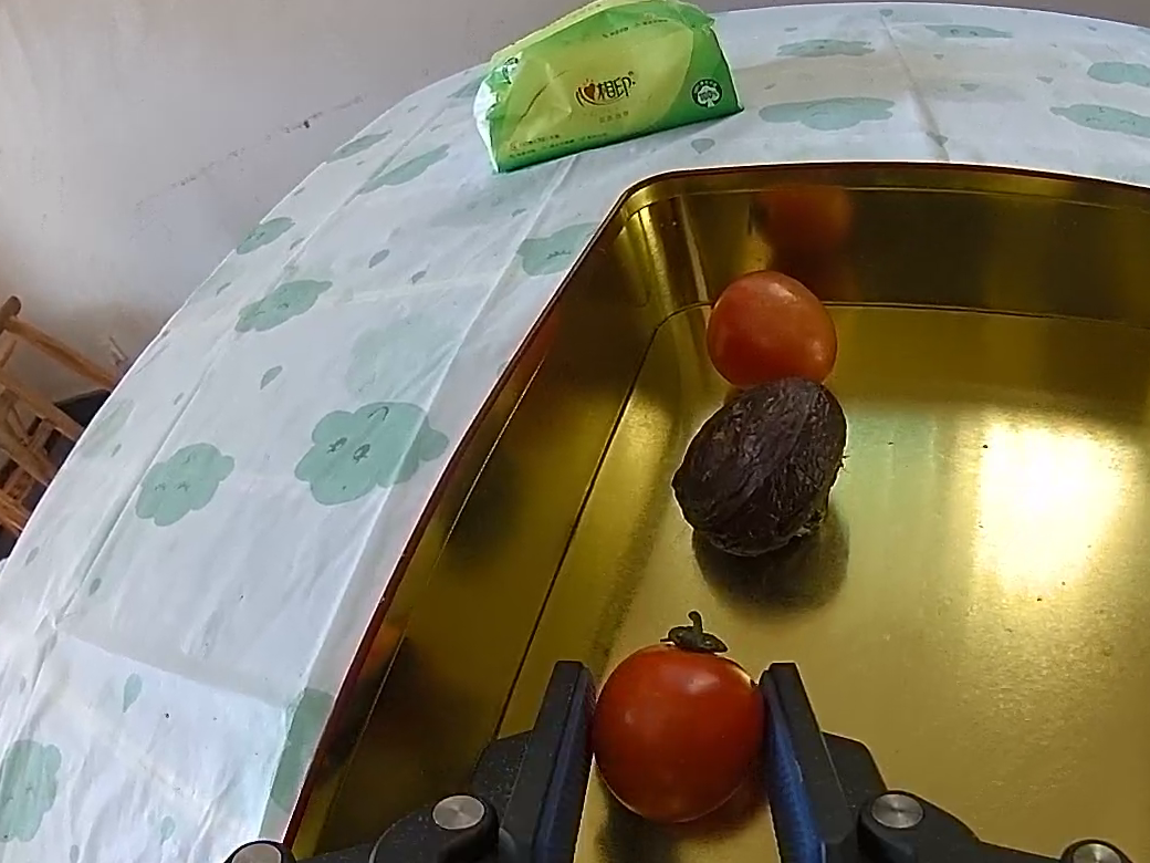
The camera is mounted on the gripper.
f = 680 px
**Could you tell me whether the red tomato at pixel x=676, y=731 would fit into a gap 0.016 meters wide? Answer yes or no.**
no

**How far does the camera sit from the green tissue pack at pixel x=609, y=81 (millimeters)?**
297 millimeters

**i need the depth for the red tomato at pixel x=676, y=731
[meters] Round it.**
0.10 meters

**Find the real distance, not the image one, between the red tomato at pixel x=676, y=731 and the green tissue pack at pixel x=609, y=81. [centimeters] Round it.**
32 centimeters

